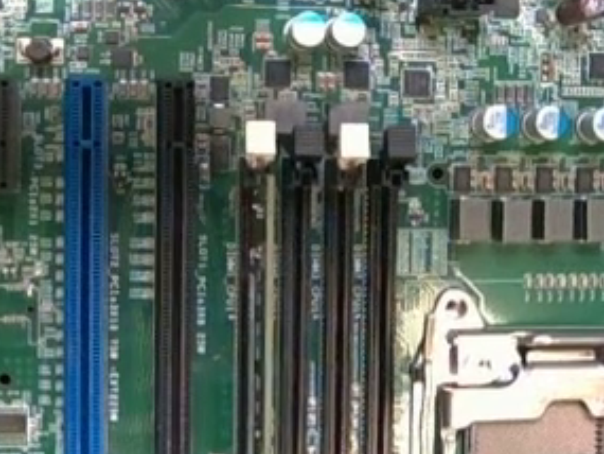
How far away from the viewer does the spot at pixel (602,312) sit?
21.6 centimetres.
Estimate the real-world distance between the spot at pixel (602,312) and the spot at pixel (166,66).
12.4 centimetres.
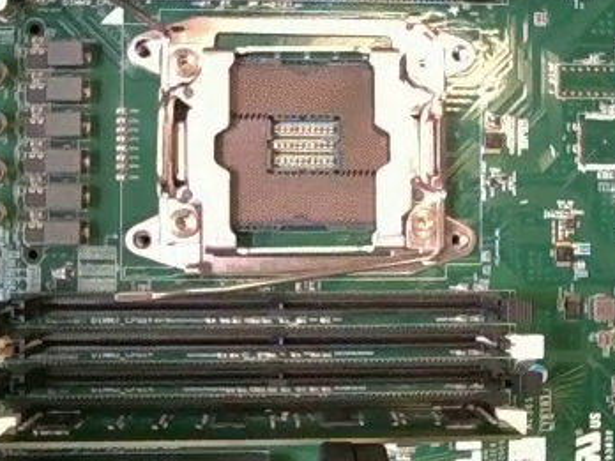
How far away from the viewer does the spot at pixel (539,129) sit?
21.4 centimetres.
Estimate the real-world distance between the spot at pixel (16,239) and the spot at pixel (456,371).
13.6 centimetres.
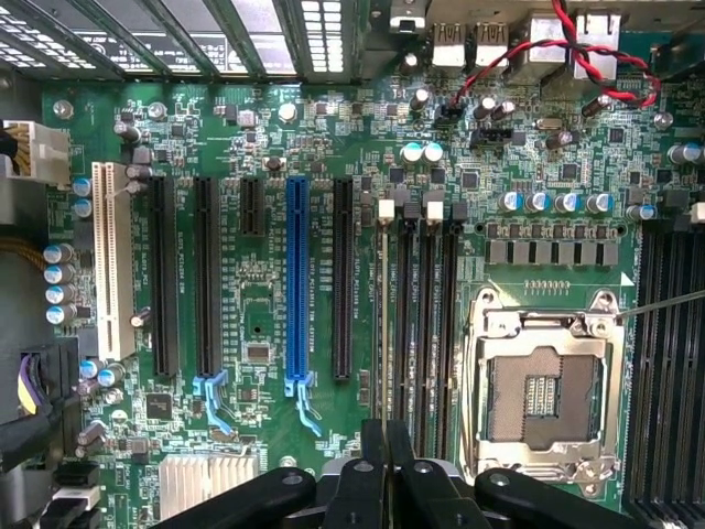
How far away from the viewer does the spot at pixel (316,88) sit?
19.6 centimetres.
Estimate the real-world distance between the spot at pixel (544,99) and the spot at pixel (160,501).
26.4 centimetres.
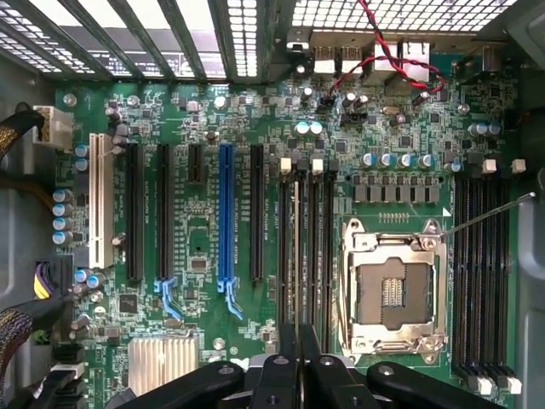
How far away from the viewer does the spot at pixel (193,175) sit?
22.4 centimetres.
Estimate the real-world distance between the spot at pixel (455,297) and the spot at pixel (203,383).
21.2 centimetres.
